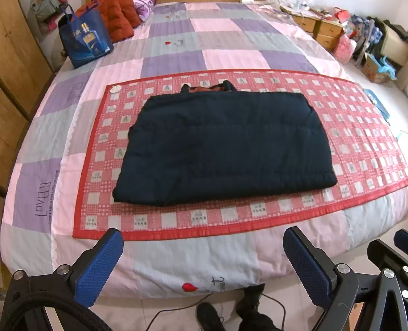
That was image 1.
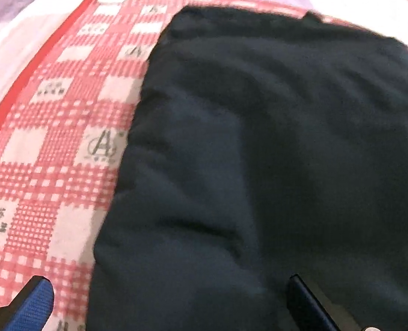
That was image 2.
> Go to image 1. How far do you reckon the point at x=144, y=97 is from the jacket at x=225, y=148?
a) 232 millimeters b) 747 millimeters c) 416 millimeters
c
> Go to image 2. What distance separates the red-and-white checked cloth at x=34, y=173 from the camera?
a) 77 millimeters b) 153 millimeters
b
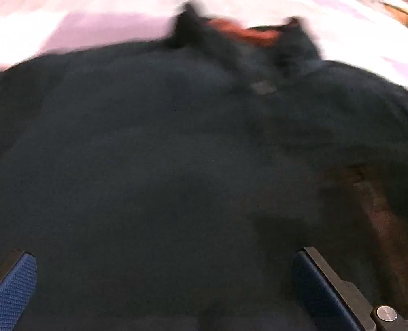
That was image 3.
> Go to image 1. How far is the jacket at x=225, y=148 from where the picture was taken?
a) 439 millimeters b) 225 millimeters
a
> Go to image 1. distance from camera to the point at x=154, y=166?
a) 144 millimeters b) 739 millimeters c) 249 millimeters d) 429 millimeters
d
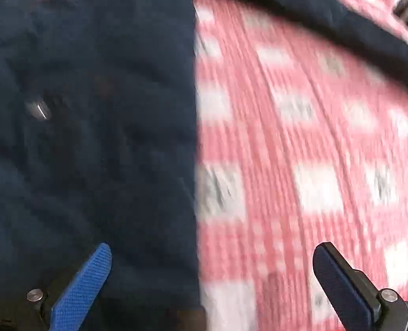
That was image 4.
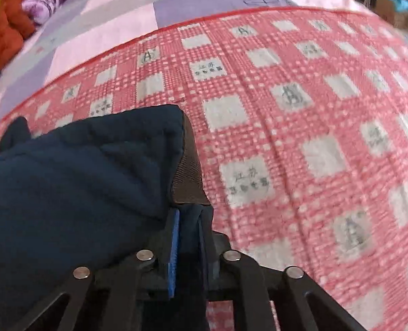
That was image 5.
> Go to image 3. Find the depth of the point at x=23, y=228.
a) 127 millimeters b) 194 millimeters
a
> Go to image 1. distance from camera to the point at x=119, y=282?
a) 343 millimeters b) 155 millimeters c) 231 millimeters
a
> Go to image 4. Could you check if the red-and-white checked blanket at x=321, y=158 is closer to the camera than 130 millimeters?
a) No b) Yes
a
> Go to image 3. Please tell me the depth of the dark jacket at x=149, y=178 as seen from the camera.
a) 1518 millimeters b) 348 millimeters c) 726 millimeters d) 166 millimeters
d
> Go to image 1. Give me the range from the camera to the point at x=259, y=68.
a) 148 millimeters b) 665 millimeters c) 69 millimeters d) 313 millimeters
b
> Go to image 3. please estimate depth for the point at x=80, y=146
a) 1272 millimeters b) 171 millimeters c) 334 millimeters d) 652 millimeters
b
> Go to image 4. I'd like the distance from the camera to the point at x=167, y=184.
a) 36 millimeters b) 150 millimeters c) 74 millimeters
b
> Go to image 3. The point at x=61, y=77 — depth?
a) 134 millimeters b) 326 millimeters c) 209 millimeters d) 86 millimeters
c
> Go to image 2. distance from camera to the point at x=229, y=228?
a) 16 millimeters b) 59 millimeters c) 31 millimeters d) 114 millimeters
d
